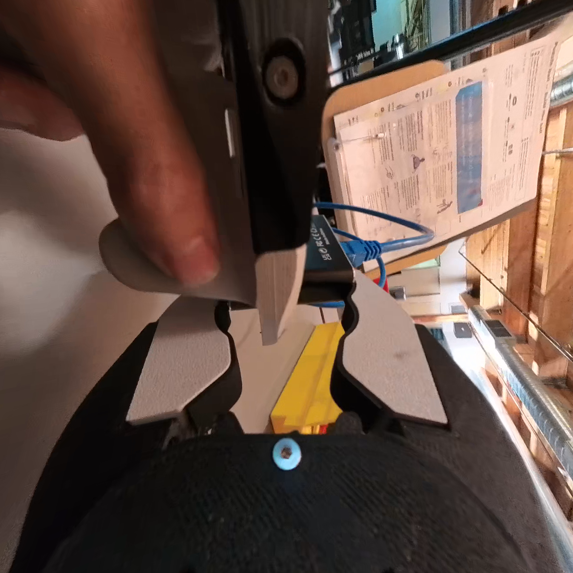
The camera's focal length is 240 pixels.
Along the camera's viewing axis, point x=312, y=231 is 12.7cm out.
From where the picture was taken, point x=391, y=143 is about 41.7cm away.
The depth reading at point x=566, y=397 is 395.1cm.
